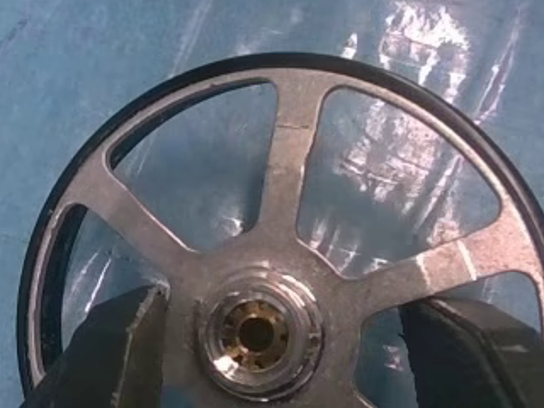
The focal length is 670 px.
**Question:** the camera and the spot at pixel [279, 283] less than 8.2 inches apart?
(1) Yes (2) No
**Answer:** 1

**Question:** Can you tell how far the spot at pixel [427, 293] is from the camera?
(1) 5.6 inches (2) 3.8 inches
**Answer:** 2

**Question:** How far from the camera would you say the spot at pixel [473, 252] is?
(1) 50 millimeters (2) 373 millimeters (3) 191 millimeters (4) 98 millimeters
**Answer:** 4

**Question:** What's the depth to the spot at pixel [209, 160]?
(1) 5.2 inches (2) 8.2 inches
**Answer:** 1

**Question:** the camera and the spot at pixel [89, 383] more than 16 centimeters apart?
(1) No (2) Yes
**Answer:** 1

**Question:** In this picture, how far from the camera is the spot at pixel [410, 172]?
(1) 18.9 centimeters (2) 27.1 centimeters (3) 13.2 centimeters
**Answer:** 3

